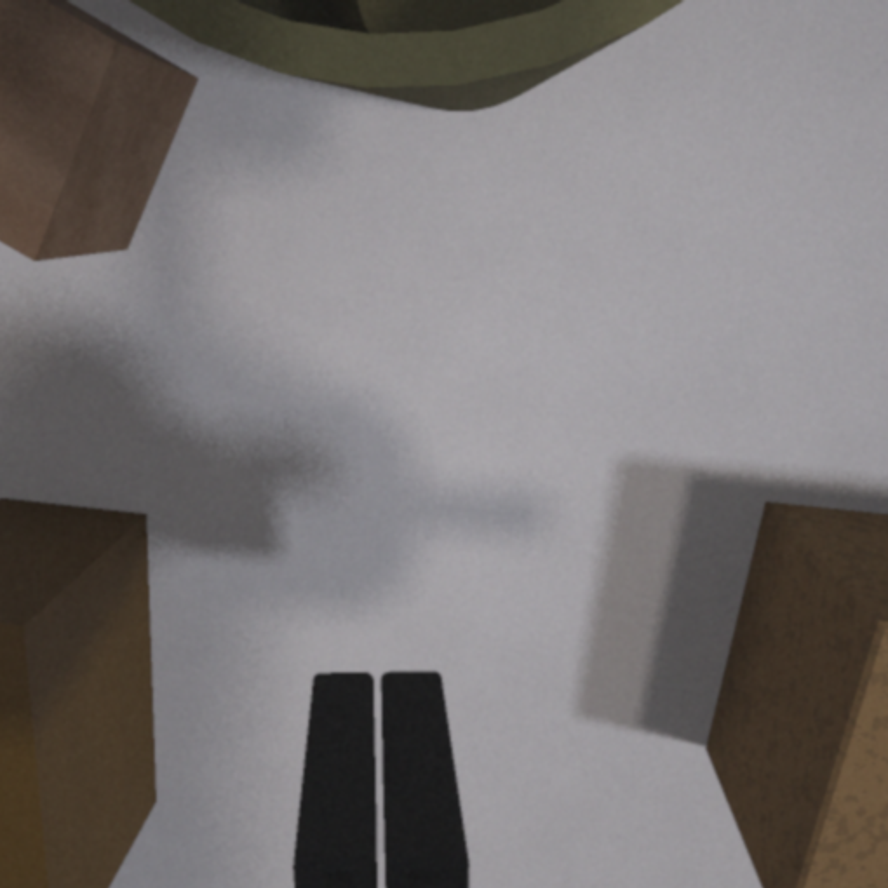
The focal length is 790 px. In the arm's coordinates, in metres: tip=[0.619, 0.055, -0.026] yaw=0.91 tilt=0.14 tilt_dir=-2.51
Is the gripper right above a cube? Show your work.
Cube: at (18, 119)
Spot straight below the gripper: (413, 557)
Offset right in the image ≈ -0.059 m
Offset up in the image ≈ 0.091 m
Image right, in the arm's axes = (cos(yaw), sin(yaw)) = (cos(0.91), sin(0.91)) = (0.614, 0.790)
Image up, in the arm's axes = (-sin(yaw), cos(yaw)) = (-0.790, 0.614)
Move = offset right · image right + offset up · image up = -0.059 · (0.614, 0.790) + 0.091 · (-0.790, 0.614) = (-0.108, 0.009) m
Goal = tip + move = (0.619, 0.055) + (-0.108, 0.009) = (0.511, 0.064) m
Length of the move = √((-0.108)² + 0.009²) = 0.108 m
Lined up (within 0.02 m)? 0.108 ≥ 0.02, so no
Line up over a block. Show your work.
Block: at (4, 719)
Spot straight below the gripper: (413, 557)
Offset right in the image ≈ -0.070 m
Offset up in the image ≈ -0.011 m
Image right, in the arm's axes = (cos(yaw), sin(yaw)) = (cos(0.91), sin(0.91)) = (0.614, 0.790)
Image up, in the arm's axes = (-sin(yaw), cos(yaw)) = (-0.790, 0.614)
Move = offset right · image right + offset up · image up = -0.070 · (0.614, 0.790) + (-0.011) · (-0.790, 0.614) = (-0.034, -0.062) m
Goal = tip + move = (0.619, 0.055) + (-0.034, -0.062) = (0.585, -0.007) m
Length of the move = √((-0.034)² + (-0.062)²) = 0.071 m
Lined up to begin with (within 0.02 m)? 0.071 ≥ 0.02, so no
